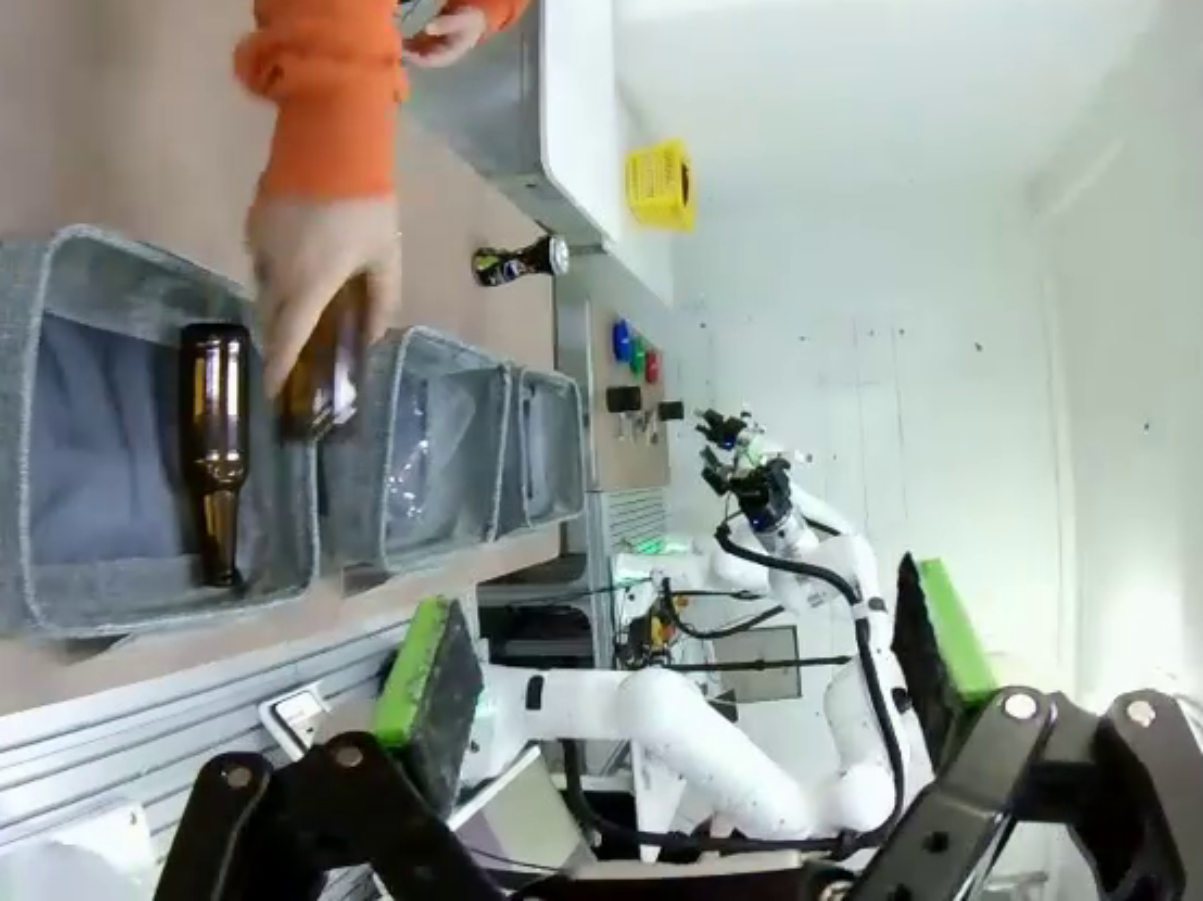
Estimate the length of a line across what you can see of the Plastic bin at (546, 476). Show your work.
True span ≈ 24.7 cm
Edge pixels: (541, 525), (555, 374)
Span in pixels = √((555 − 541)² + (525 − 374)²) = 152 px
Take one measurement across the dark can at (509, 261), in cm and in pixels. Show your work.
True span ≈ 13.8 cm
Edge pixels: (473, 267), (568, 253)
Span in pixels = √((568 − 473)² + (267 − 253)²) = 96 px
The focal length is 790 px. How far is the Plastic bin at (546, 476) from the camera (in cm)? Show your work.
Depth = focal length × true span / span in pixels = 790 × 24.7 / 152 = 128.4 cm
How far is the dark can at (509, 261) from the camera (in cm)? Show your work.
Depth = focal length × true span / span in pixels = 790 × 13.8 / 96 = 113.6 cm
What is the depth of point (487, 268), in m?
1.101
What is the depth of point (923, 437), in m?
3.759
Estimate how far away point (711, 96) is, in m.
2.930
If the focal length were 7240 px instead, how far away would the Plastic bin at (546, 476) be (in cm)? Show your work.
Depth = focal length × true span / span in pixels = 7240 × 24.7 / 152 = 1176.5 cm
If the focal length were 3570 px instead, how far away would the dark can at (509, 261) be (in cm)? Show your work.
Depth = focal length × true span / span in pixels = 3570 × 13.8 / 96 = 513.2 cm
